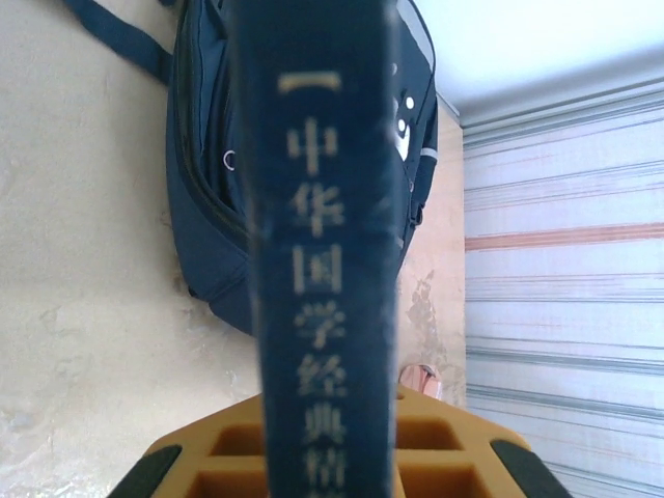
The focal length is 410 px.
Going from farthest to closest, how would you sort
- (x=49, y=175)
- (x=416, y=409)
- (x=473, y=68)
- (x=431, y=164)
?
(x=473, y=68)
(x=431, y=164)
(x=49, y=175)
(x=416, y=409)

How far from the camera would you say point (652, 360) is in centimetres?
64.4

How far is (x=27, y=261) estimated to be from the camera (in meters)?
0.222

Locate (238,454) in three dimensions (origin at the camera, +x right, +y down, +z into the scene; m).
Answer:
(-0.015, 0.035, 0.067)

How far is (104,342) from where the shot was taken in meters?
0.252

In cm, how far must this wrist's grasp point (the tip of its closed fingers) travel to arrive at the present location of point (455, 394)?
69.5

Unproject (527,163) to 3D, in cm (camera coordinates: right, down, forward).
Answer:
(39.9, -16.6, 80.3)

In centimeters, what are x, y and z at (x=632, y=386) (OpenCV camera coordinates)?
(49.9, 22.9, 65.5)

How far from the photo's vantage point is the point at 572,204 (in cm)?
74.5

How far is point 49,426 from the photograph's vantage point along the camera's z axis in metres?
0.225

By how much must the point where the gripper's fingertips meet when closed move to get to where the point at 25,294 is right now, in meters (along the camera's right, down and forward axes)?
(-0.167, -0.008, 0.127)

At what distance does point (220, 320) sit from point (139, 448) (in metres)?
0.102

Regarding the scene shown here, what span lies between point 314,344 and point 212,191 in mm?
226

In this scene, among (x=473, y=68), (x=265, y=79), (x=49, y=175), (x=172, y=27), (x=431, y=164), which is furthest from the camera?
(x=473, y=68)

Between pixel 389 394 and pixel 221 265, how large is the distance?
0.237m

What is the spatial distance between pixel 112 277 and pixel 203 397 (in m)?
0.115

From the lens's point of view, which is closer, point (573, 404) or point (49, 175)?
point (49, 175)

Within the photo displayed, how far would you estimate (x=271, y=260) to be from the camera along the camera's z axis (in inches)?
1.81

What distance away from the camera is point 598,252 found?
71.0cm

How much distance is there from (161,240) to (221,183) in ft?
0.198

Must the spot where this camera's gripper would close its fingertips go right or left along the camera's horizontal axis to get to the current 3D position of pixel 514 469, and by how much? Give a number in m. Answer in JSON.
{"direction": "right", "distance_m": 0.025}

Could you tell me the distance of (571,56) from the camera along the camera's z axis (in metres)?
0.700

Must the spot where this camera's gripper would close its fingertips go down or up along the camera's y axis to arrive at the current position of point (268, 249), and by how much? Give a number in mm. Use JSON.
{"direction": "up", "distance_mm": 34}

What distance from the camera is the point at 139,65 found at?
282 mm

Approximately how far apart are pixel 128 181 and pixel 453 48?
2.088ft

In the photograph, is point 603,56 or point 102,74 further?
point 603,56

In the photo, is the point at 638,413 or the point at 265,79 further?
the point at 638,413
